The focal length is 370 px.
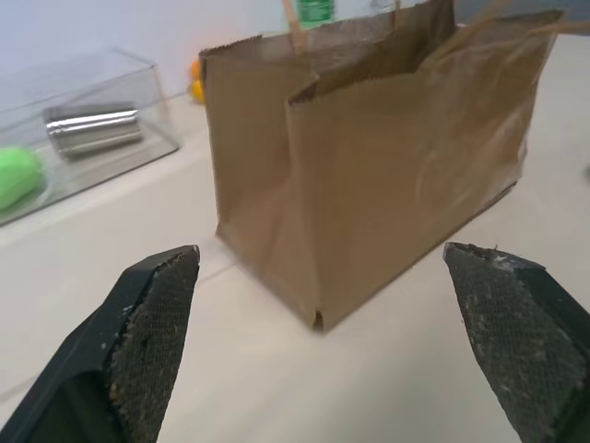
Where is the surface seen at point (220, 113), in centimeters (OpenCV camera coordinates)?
(-4.1, -6.1, 20.2)

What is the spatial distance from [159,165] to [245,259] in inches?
8.18

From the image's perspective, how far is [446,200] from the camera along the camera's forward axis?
0.769 feet

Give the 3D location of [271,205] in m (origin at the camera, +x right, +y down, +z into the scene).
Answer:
(-0.012, -0.010, 0.196)

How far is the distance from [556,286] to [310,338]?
0.521ft

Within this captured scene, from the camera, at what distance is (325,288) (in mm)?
195

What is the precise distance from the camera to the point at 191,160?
0.408 meters

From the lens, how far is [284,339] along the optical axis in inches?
8.38

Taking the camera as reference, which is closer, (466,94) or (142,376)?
(142,376)

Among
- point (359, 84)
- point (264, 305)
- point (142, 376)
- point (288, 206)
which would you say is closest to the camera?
point (142, 376)

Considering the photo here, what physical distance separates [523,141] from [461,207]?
0.244ft

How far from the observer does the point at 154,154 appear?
42.2 cm

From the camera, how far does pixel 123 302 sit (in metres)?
0.066

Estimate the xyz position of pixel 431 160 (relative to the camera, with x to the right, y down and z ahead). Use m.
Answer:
(0.079, -0.036, 0.207)

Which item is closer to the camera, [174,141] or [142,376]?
[142,376]

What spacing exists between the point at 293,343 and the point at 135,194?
0.802 feet

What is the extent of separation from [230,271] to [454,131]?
0.172 metres

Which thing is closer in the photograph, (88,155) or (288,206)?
(288,206)

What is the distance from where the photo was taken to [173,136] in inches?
18.26

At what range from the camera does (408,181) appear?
201 millimetres

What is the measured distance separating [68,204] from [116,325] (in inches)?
14.30

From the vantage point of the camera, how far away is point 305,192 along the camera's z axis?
6.46 inches

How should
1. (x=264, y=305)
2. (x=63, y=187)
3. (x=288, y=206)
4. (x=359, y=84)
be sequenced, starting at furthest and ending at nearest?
(x=63, y=187)
(x=264, y=305)
(x=288, y=206)
(x=359, y=84)
